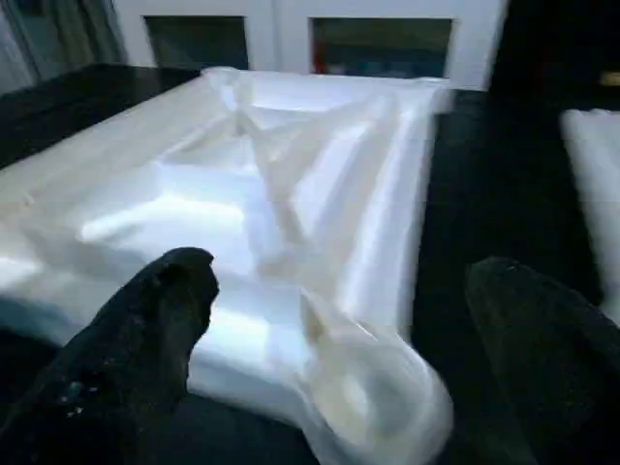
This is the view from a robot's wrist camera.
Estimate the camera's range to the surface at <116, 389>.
That's 58 mm.
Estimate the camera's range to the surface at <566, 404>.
That's 66 mm.
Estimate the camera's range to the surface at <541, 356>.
That's 71 mm.
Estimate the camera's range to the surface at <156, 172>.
That's 364 mm.
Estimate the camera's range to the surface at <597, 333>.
That's 64 mm.
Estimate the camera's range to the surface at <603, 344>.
That's 62 mm.
